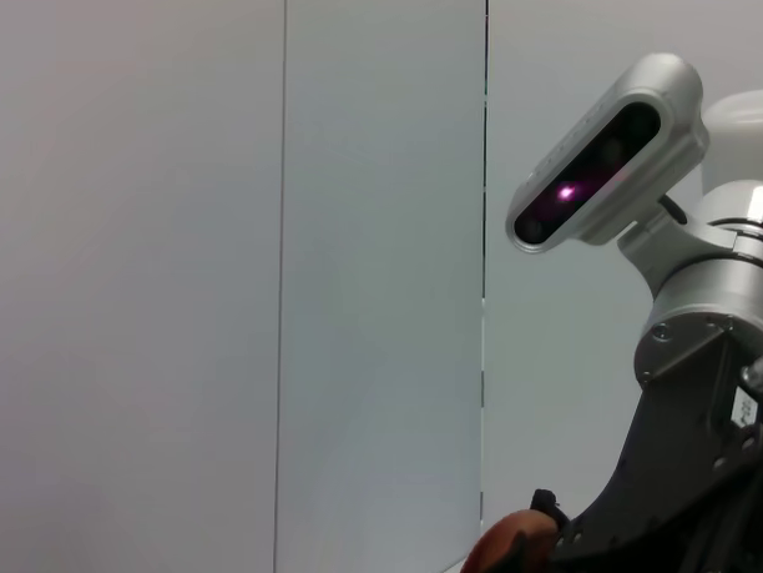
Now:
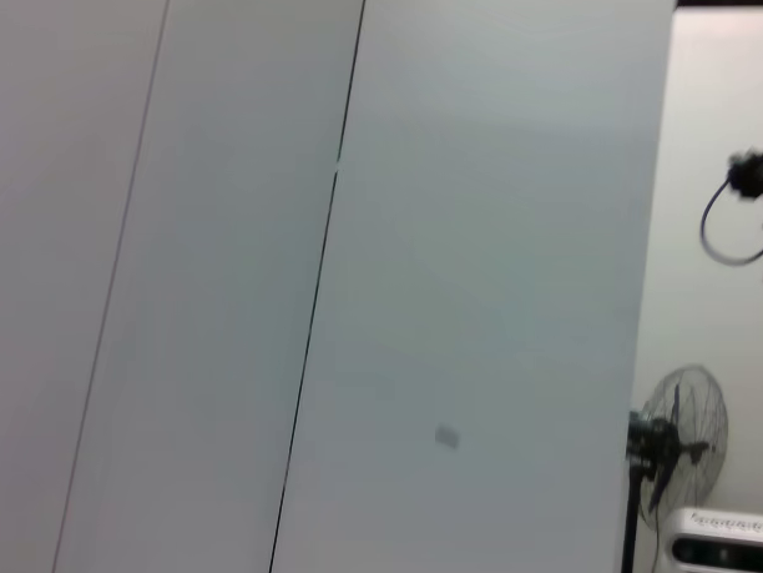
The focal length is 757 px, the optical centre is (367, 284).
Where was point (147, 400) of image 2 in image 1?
[335, 331]
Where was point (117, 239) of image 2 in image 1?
[279, 170]
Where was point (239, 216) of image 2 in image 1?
[394, 131]
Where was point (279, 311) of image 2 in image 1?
[449, 226]
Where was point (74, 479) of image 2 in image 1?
[280, 416]
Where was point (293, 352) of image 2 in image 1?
[470, 268]
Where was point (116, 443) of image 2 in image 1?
[313, 377]
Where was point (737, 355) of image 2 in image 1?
out of view
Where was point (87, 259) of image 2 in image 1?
[254, 194]
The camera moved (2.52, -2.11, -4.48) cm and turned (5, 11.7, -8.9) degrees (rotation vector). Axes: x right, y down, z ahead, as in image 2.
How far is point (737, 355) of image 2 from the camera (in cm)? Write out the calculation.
Same point in image 1: out of view, so can't triangulate
Estimated depth ~ 264.9 cm
